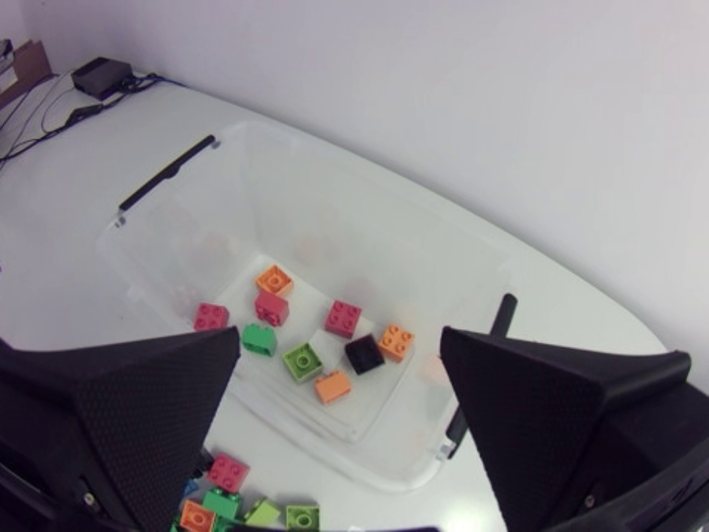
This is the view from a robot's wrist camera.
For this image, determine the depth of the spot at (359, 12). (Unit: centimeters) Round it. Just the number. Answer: 36
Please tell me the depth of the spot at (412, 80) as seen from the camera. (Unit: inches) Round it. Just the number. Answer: 16
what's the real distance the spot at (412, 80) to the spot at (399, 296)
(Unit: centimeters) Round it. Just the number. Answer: 30
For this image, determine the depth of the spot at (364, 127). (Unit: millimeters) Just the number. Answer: 508
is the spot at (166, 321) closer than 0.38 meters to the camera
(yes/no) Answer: Yes
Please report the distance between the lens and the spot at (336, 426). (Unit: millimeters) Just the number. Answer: 316
